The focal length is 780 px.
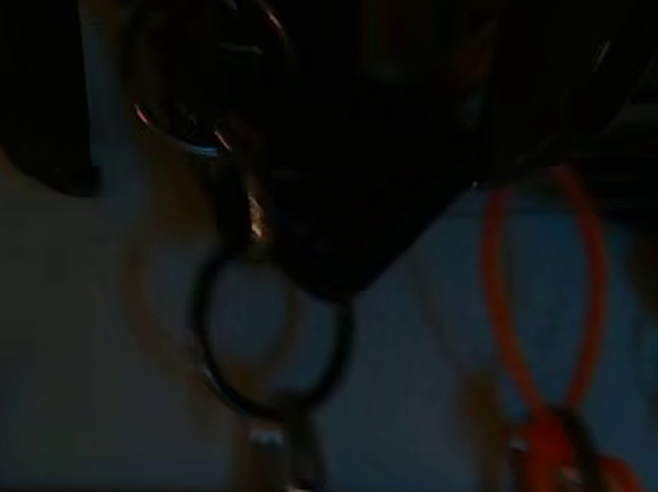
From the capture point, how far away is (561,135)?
0.302ft

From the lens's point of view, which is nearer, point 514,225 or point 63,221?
point 63,221

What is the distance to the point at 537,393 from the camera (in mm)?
137

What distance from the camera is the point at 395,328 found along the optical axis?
126 millimetres

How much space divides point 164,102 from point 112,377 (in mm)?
39

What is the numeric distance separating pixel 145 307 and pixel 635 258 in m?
0.094

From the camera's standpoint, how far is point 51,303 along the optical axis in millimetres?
103

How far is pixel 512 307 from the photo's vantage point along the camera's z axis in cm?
13.8

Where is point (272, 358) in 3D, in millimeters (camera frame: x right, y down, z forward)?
(-9, 17, 115)

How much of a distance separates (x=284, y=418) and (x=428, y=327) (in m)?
0.030

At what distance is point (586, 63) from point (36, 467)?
8.2 centimetres

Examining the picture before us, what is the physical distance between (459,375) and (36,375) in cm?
6.8

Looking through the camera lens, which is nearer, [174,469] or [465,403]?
[174,469]

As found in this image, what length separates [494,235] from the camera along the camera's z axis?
0.457ft

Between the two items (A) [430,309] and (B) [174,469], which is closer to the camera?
(B) [174,469]

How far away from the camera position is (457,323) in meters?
0.133

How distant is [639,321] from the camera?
0.492ft

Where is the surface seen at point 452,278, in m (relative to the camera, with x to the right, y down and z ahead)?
(0.020, 0.005, 0.133)

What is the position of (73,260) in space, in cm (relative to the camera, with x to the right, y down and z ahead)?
(-3.6, 0.2, 10.5)

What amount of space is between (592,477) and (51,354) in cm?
8.0

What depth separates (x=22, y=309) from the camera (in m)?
0.101
